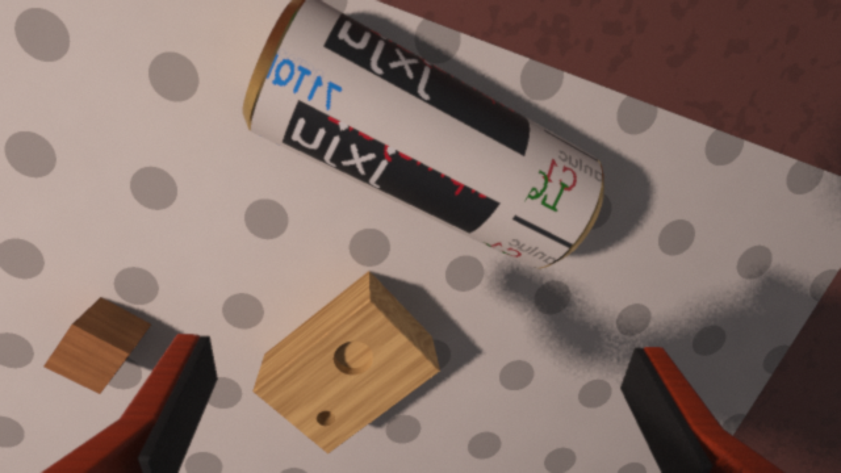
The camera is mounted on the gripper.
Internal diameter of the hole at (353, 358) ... 0.02 metres
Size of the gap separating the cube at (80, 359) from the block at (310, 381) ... 0.05 metres
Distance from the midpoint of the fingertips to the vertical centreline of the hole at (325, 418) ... 0.10 metres
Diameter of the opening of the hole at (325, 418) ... 0.01 metres
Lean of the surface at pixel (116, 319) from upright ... 0 deg
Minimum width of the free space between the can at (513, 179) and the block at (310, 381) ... 0.04 metres
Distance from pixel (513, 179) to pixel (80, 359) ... 0.20 metres
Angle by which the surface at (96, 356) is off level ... 0 deg
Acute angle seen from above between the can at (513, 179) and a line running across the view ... 28 deg
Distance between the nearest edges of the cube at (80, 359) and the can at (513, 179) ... 0.11 metres
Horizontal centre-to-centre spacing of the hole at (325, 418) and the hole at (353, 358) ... 0.03 metres
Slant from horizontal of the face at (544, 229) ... 13 deg
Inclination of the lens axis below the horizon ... 69 deg
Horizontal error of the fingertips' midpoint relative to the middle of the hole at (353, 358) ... 0.06 metres
